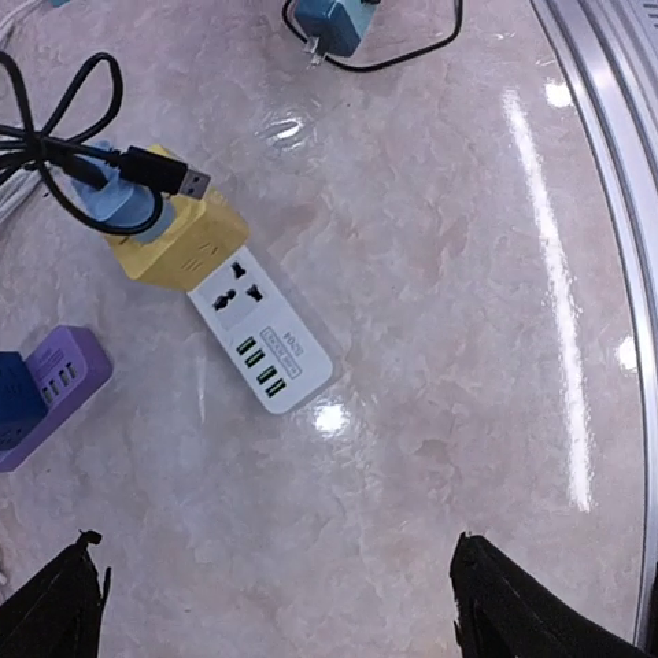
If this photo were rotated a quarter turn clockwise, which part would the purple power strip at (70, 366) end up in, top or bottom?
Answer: top
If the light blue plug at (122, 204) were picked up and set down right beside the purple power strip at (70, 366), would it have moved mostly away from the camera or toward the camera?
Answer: away from the camera
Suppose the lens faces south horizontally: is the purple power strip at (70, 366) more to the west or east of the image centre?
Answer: east
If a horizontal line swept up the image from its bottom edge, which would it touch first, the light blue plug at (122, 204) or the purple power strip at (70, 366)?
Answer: the purple power strip
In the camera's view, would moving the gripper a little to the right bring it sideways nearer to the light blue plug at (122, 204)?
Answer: no
